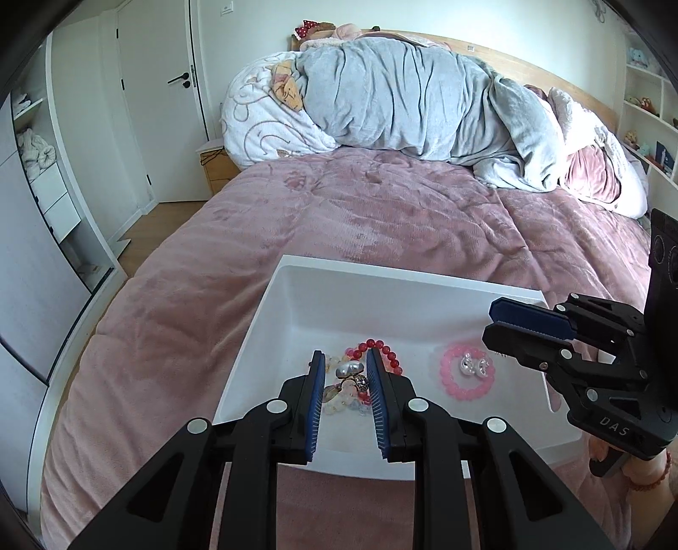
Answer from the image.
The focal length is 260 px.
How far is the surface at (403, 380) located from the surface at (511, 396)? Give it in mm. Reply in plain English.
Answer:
The Euclidean distance from the surface at (403, 380) to the surface at (511, 396) measures 250 millimeters.
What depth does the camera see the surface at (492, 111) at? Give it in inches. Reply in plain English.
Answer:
Measured from the camera, the surface at (492, 111) is 20.6 inches away.
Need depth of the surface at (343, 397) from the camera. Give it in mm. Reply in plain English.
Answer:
The camera sees the surface at (343, 397) at a depth of 252 millimeters.
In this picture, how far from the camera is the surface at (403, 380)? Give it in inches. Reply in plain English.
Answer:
In this image, the depth of the surface at (403, 380) is roughly 3.7 inches.
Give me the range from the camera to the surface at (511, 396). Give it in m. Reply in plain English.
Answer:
The camera is separated from the surface at (511, 396) by 0.245 meters.
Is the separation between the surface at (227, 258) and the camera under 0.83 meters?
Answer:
Yes.
